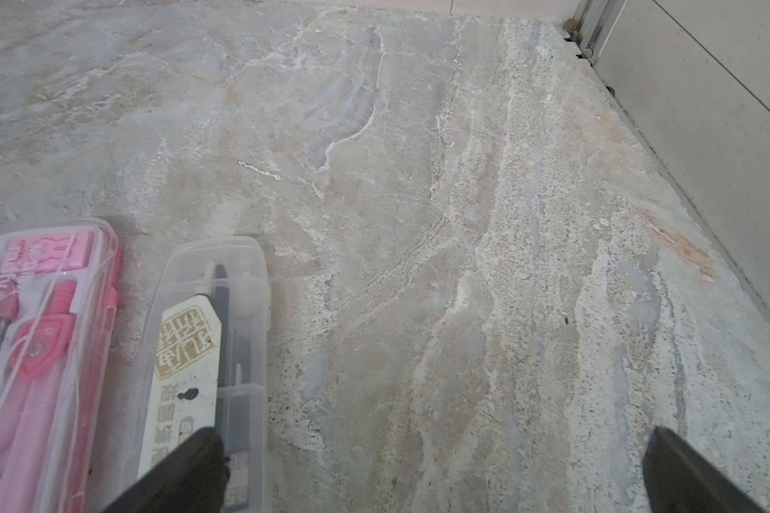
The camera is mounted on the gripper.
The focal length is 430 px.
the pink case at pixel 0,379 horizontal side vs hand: left
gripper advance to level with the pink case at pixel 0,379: 4.4 centimeters
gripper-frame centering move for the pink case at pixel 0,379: left by 15.2 centimeters and down by 3.3 centimeters
